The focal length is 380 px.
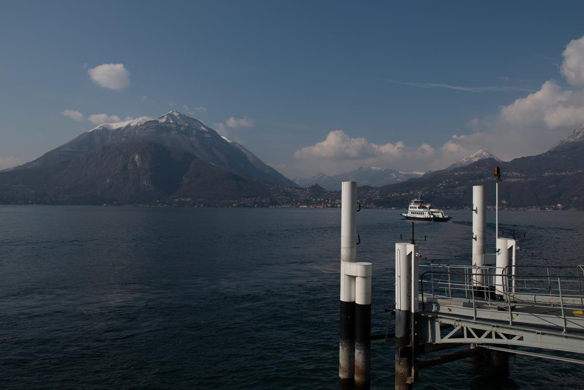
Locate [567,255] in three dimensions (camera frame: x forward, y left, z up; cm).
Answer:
(6331, -4614, -1013)

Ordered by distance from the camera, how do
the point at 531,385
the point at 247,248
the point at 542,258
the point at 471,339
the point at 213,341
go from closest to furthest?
the point at 471,339, the point at 531,385, the point at 213,341, the point at 542,258, the point at 247,248

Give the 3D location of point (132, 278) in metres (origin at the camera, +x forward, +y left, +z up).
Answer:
(45.22, 19.09, -10.02)

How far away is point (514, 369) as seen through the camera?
20.9 metres

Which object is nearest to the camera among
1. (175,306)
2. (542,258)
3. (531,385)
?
(531,385)

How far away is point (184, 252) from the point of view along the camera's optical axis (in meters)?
68.4

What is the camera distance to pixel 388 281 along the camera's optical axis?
41.4m

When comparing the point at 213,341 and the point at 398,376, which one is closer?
the point at 398,376

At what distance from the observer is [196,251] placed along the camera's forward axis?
69.6 metres

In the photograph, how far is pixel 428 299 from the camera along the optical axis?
1722 cm

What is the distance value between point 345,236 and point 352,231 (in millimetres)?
403

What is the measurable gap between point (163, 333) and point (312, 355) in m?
10.8

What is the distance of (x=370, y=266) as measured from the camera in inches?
612

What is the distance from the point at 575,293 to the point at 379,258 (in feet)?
90.3

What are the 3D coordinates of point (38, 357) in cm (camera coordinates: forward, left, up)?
(2217, 1487, -955)

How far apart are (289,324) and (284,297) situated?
8081 mm

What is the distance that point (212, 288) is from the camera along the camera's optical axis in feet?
131

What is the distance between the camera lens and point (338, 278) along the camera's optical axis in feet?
147

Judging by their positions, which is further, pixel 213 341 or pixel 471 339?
pixel 213 341

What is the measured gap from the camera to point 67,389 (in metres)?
18.5

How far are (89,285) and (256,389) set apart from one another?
1209 inches

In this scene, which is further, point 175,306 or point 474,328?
point 175,306

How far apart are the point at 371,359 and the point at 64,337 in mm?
20100
